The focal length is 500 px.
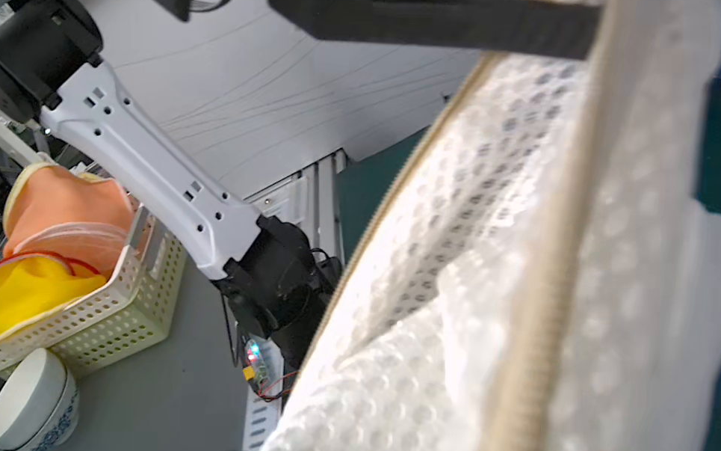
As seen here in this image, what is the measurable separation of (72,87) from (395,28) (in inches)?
12.37

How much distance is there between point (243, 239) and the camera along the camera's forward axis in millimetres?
421

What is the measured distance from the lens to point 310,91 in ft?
2.32

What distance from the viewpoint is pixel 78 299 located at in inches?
23.11

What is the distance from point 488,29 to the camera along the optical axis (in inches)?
5.00

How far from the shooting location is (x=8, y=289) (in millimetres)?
589

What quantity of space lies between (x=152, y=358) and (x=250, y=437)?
233 millimetres

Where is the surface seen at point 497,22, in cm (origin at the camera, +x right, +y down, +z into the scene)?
(3.0, -4.5, 12.6)

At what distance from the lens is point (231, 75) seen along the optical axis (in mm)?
683

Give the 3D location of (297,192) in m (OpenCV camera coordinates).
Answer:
(-0.098, -0.048, 0.753)

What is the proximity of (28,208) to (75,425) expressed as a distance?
0.923 feet

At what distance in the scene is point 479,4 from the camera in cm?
12.5

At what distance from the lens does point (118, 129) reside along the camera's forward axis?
0.36m

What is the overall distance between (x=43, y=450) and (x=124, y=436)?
0.15 m

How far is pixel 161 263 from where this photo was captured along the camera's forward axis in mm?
700

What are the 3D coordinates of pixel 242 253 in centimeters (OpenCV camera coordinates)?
(-10.2, 2.1, 42.0)

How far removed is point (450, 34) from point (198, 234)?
319mm

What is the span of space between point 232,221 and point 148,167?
83 millimetres
